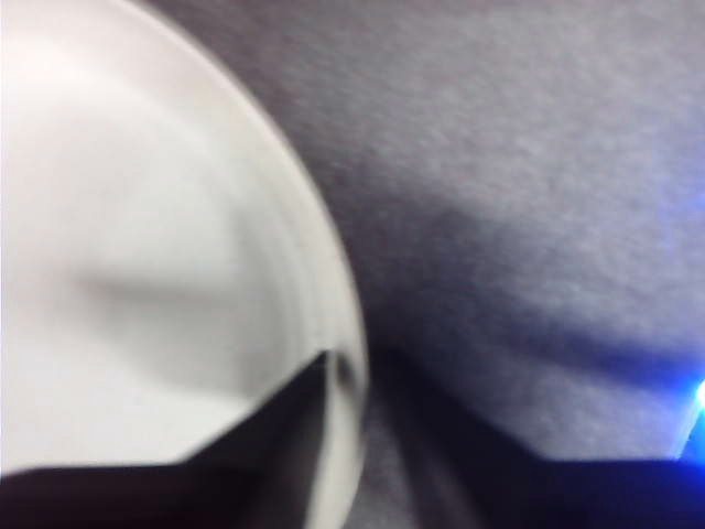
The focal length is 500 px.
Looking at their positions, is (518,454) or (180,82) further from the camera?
(180,82)

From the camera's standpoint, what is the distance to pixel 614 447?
0.12 m

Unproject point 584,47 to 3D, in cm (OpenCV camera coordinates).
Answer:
(4.6, -4.4, 10.3)

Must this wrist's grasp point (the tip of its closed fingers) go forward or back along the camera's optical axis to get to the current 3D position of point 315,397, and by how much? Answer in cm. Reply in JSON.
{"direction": "back", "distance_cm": 2.8}

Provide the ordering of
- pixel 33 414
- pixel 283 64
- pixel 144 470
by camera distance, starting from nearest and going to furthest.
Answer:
pixel 144 470 → pixel 283 64 → pixel 33 414

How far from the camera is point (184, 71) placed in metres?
0.12

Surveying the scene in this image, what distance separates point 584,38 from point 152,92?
0.339 ft

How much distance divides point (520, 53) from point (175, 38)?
0.264ft

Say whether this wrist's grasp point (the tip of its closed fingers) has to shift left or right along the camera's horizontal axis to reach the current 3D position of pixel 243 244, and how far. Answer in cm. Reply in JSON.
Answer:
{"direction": "left", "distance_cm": 3.2}

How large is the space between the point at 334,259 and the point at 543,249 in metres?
0.05

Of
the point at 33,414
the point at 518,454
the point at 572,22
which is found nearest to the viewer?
the point at 518,454

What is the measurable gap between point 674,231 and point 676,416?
4.1 cm

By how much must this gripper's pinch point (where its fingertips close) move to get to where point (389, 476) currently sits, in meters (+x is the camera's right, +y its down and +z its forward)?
(0.008, 0.032, 0.007)

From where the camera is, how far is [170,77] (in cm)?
12.7

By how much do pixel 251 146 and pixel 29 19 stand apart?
2.58 inches

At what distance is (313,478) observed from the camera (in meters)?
0.12

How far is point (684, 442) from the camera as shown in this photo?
0.11 meters

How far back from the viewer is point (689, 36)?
96mm

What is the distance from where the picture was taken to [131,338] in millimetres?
152

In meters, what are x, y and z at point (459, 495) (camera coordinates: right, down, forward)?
(0.015, 0.034, 0.074)

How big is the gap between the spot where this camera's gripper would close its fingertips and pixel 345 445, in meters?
0.02

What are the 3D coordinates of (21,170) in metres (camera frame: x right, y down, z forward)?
(-0.098, -0.028, 0.146)

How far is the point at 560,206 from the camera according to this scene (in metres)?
0.11

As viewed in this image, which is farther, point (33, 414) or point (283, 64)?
point (33, 414)

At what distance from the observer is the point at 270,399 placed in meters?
0.10

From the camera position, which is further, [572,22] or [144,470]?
[572,22]
